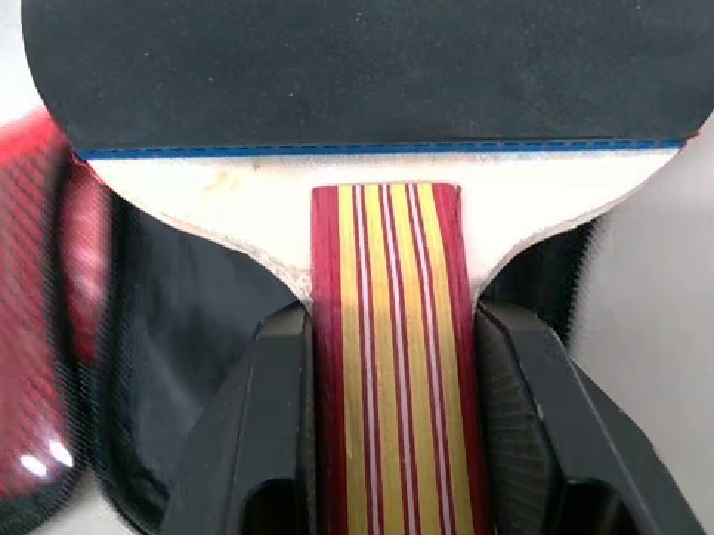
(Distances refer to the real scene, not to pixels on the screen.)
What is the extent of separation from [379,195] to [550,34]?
0.044 metres

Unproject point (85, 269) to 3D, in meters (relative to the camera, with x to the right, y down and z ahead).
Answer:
(-0.078, 0.001, 0.162)

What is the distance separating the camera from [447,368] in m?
0.083

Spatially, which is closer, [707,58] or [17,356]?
[707,58]

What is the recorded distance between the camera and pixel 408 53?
0.103m

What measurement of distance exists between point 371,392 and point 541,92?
61 mm

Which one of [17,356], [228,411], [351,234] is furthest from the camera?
[17,356]

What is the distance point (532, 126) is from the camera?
0.335 feet

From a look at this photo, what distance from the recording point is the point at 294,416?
6.5 cm

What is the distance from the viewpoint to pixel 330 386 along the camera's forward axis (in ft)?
0.271

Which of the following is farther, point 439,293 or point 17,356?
point 17,356

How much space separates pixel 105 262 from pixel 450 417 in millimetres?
118

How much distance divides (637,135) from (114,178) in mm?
91

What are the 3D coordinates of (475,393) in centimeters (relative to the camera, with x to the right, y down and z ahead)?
(1.7, 1.8, 8.4)

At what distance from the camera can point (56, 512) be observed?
0.162m

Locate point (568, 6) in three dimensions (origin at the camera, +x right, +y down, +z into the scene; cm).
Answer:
(3.8, -4.7, 10.5)

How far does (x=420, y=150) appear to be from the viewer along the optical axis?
0.331ft

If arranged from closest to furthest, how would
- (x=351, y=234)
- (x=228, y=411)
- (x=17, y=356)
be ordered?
(x=228, y=411) < (x=351, y=234) < (x=17, y=356)

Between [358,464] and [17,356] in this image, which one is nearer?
[358,464]

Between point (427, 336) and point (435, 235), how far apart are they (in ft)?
0.053

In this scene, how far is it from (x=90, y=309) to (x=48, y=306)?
0.015m

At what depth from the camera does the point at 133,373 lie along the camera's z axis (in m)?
0.157

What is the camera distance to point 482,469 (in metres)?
0.080
